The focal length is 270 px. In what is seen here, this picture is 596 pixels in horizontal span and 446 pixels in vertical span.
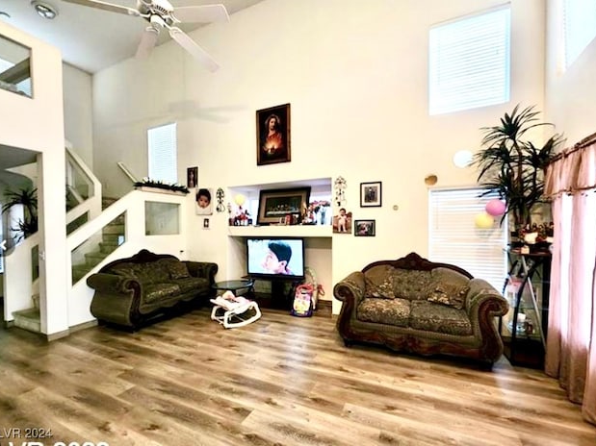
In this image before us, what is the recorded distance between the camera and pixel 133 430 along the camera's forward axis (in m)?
1.95

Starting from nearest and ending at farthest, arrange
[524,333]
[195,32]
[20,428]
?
[20,428] < [524,333] < [195,32]

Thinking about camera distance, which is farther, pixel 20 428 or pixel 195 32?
pixel 195 32

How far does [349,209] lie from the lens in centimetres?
416

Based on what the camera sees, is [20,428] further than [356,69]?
No

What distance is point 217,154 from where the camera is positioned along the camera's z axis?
5255 mm

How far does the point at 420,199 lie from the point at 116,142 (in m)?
7.02

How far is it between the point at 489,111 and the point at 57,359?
5.77 m

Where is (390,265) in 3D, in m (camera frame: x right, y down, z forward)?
(1.29, 0.60, 3.79)

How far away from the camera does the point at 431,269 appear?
3571 millimetres

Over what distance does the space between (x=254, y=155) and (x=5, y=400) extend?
13.4 ft

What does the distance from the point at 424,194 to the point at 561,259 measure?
159cm

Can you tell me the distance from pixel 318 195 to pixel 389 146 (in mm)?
1594

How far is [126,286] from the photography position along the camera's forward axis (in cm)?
367

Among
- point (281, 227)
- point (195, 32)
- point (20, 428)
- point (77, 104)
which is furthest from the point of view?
point (77, 104)

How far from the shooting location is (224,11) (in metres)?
2.72

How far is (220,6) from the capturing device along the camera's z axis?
8.56 ft

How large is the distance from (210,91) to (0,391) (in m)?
5.04

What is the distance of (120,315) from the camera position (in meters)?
3.71

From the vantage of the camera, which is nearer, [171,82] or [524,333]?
[524,333]

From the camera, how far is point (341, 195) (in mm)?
4198

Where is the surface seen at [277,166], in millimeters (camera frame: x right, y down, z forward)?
(-342, -966, 4676)

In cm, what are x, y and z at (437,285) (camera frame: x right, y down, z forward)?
(173, 78, 336)
